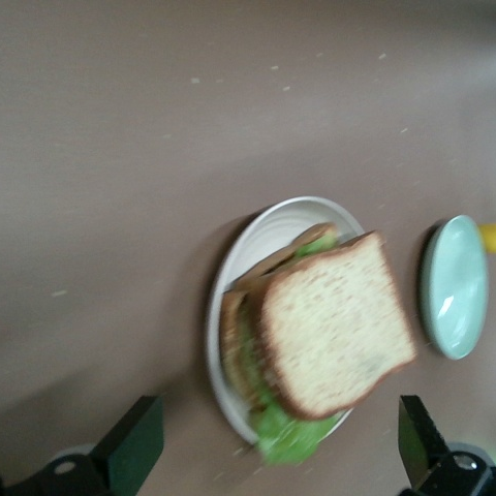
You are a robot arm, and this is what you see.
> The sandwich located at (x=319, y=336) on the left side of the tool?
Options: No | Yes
No
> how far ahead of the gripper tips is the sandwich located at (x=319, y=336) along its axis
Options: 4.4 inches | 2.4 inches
4.4 inches
